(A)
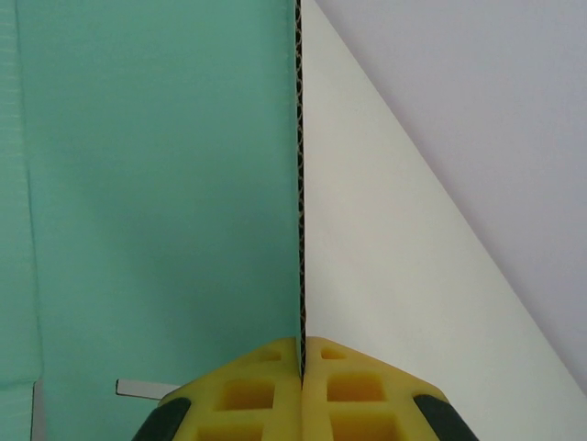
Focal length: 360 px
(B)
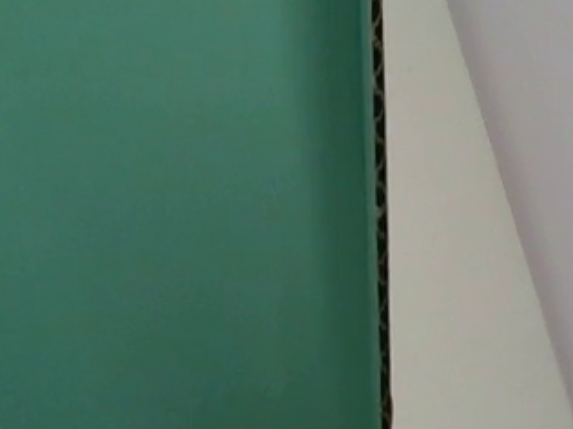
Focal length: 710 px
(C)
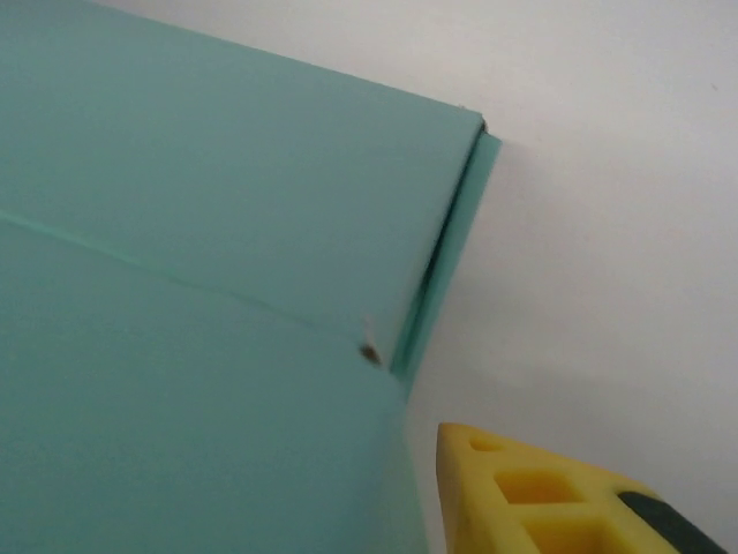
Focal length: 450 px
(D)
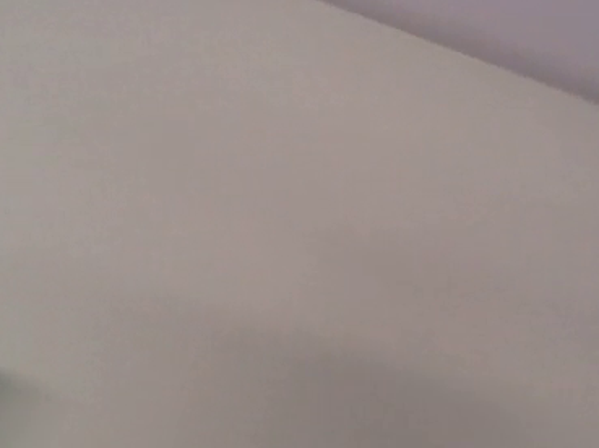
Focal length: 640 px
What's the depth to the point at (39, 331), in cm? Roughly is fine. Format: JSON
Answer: {"estimate_cm": 27}
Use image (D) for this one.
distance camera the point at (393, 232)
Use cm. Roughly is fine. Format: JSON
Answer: {"estimate_cm": 35}
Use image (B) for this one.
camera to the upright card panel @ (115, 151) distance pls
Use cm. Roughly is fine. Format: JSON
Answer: {"estimate_cm": 12}
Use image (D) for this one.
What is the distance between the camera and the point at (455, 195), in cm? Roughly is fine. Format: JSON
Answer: {"estimate_cm": 38}
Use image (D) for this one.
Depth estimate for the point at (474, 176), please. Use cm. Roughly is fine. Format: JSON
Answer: {"estimate_cm": 39}
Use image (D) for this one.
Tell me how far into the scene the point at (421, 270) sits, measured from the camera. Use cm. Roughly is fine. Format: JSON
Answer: {"estimate_cm": 34}
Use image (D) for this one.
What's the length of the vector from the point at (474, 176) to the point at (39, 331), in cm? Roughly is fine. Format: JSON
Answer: {"estimate_cm": 26}
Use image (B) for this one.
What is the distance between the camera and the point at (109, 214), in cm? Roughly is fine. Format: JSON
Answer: {"estimate_cm": 11}
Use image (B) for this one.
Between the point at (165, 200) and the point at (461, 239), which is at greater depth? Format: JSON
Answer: {"estimate": "point at (461, 239)"}
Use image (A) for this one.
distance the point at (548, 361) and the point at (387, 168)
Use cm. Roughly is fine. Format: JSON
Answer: {"estimate_cm": 34}
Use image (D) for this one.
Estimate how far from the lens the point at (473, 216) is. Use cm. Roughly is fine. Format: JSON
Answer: {"estimate_cm": 37}
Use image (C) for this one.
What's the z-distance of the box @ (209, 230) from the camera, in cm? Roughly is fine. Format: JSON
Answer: {"estimate_cm": 13}
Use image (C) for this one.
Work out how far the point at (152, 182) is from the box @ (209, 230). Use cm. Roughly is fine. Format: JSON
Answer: {"estimate_cm": 3}
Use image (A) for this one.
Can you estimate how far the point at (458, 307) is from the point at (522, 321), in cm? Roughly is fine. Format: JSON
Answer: {"estimate_cm": 15}
